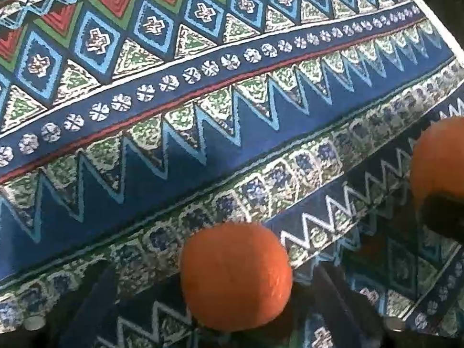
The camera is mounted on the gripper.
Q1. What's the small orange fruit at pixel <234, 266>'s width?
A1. 4.2 cm.

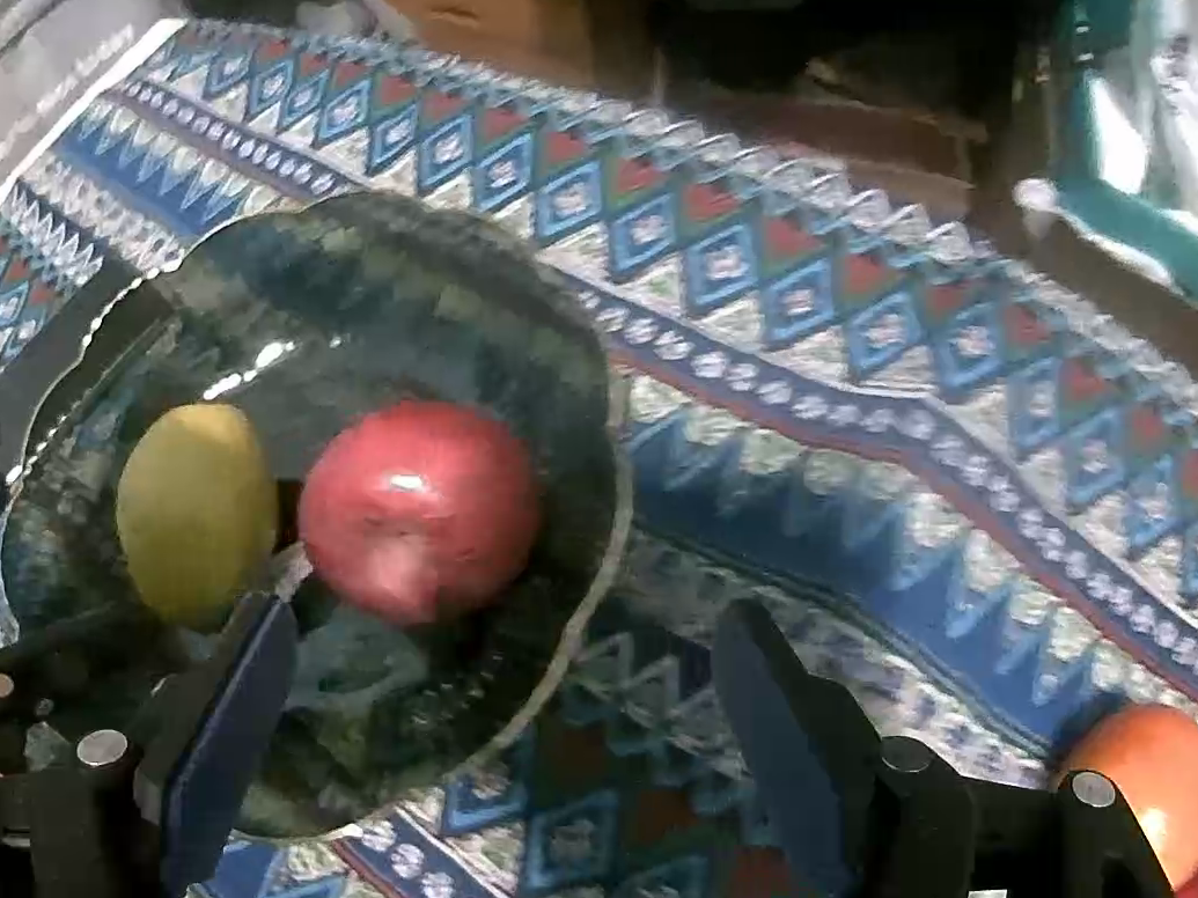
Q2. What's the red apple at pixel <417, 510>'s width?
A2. 7.2 cm.

